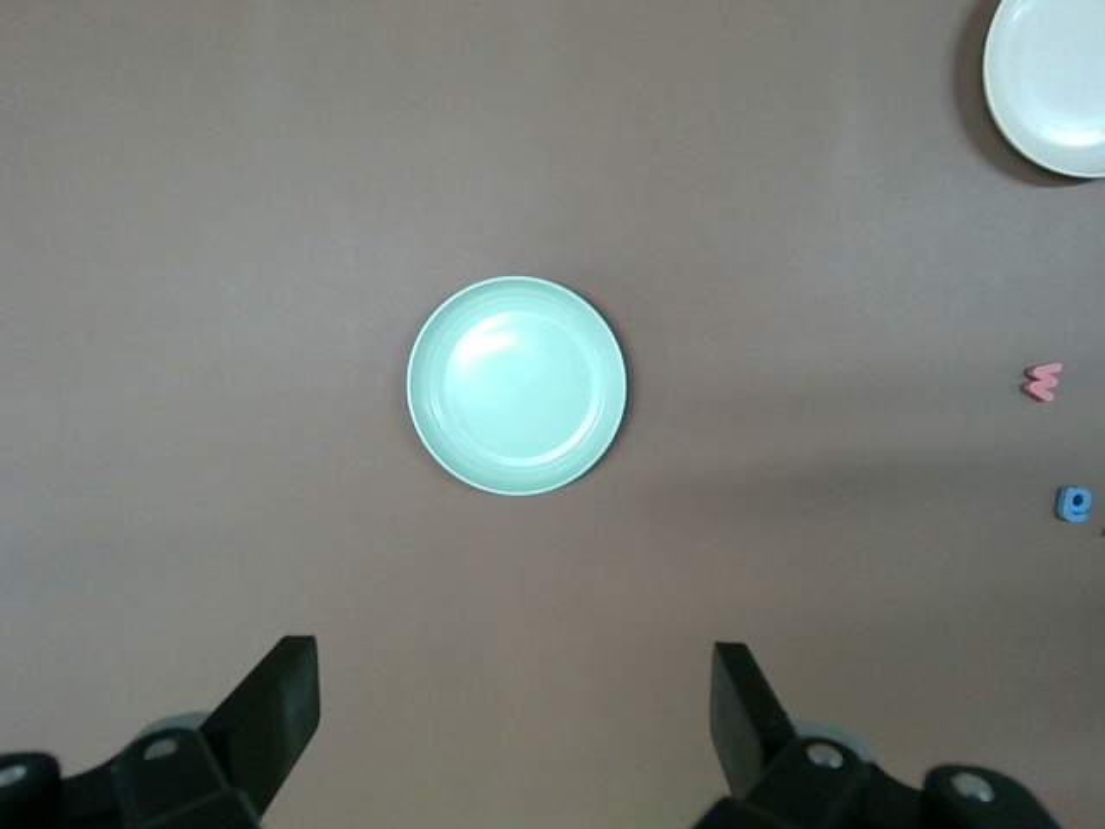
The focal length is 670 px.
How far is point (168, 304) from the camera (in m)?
0.635
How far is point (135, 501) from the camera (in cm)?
66.0
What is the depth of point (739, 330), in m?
0.622
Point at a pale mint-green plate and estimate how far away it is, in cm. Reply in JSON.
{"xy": [515, 372], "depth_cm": 62.8}
